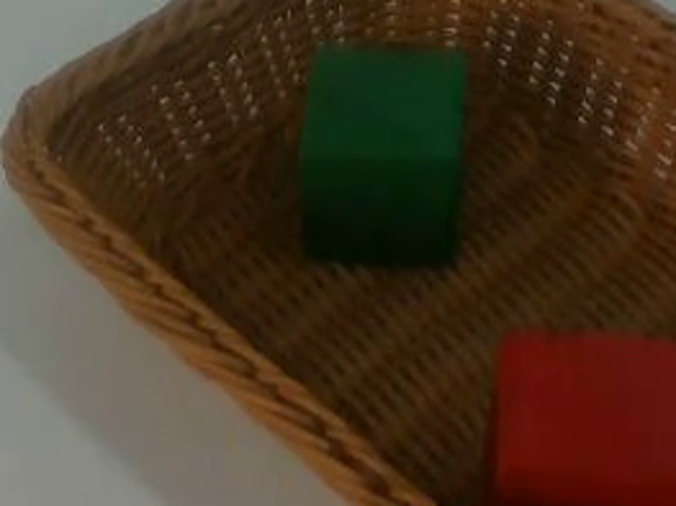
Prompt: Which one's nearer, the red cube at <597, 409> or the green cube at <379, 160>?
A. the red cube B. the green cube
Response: A

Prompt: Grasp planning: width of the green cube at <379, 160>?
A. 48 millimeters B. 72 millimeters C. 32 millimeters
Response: A

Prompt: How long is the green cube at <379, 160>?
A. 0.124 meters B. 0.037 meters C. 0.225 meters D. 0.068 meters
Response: D

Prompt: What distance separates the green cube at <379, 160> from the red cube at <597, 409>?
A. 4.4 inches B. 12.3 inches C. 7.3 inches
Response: A

